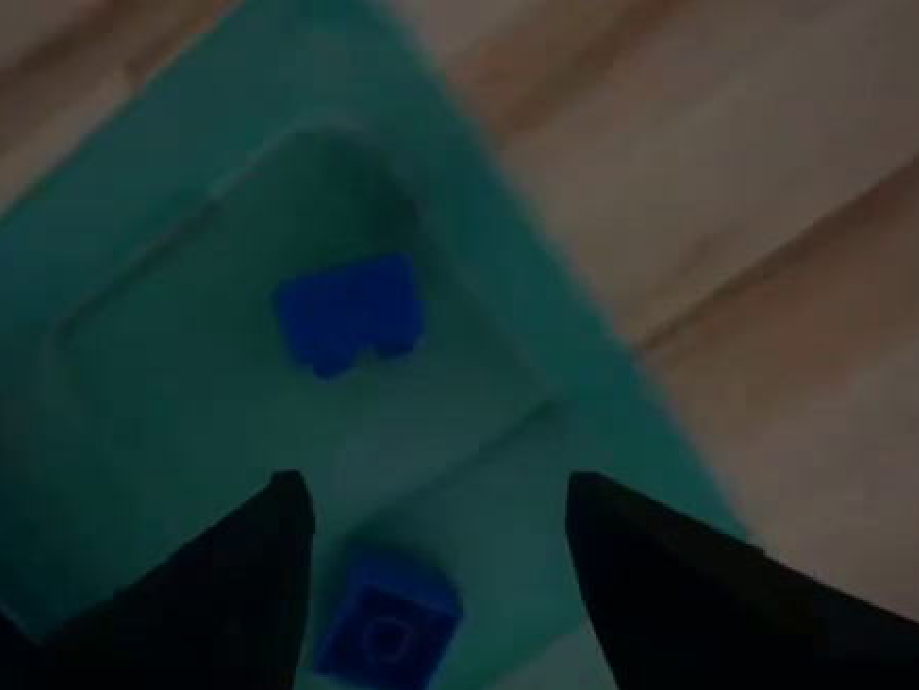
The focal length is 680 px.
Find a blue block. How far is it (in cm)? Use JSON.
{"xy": [349, 309], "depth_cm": 16.7}
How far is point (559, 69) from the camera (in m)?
0.18
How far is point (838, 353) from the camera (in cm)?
20.1
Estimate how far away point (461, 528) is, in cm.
20.6
